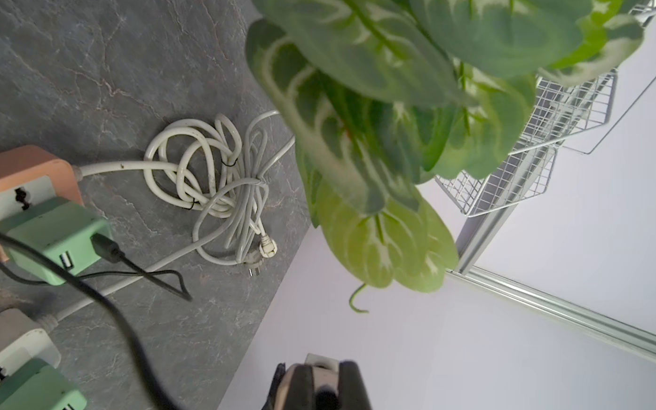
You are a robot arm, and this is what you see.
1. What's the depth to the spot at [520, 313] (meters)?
0.768 meters
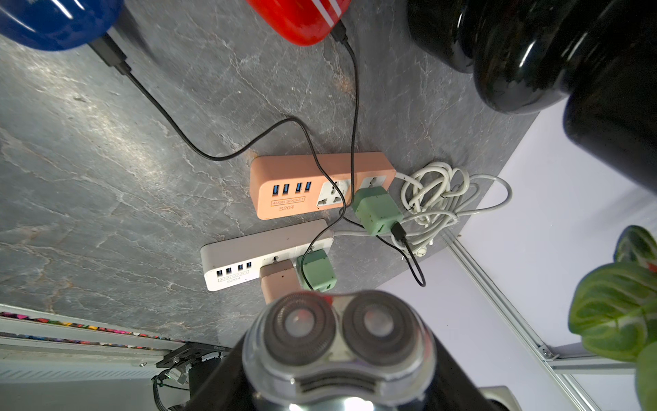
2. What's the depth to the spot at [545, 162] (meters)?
0.449 meters
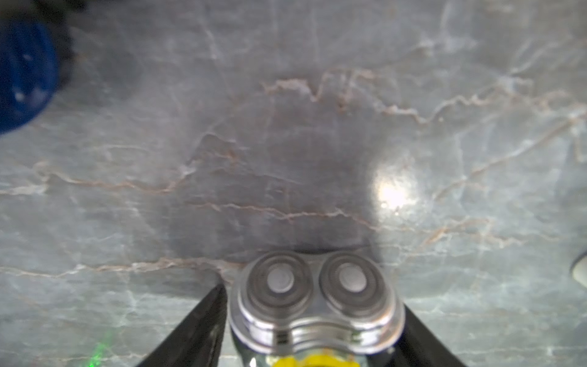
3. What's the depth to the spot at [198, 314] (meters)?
0.075 meters
